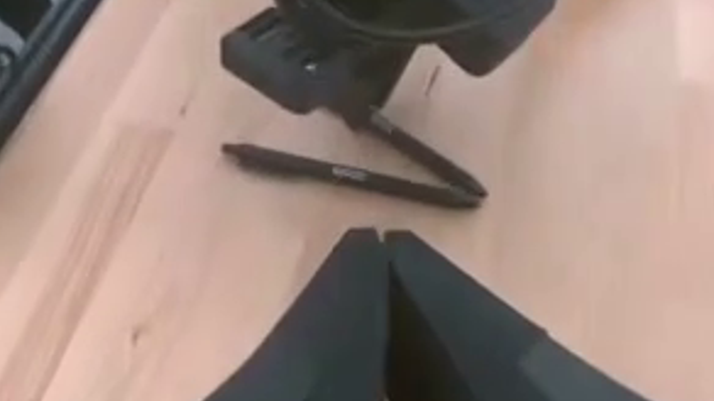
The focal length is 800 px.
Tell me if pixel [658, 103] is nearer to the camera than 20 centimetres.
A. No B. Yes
A
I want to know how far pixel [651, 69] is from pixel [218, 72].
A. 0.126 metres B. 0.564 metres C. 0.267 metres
C
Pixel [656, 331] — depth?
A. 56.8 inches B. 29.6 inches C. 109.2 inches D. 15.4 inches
D
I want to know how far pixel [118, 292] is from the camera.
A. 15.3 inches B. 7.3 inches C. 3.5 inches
A
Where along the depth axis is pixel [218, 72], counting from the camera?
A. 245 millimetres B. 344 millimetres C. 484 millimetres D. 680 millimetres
C
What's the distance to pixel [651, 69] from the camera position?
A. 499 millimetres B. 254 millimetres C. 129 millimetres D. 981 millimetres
A
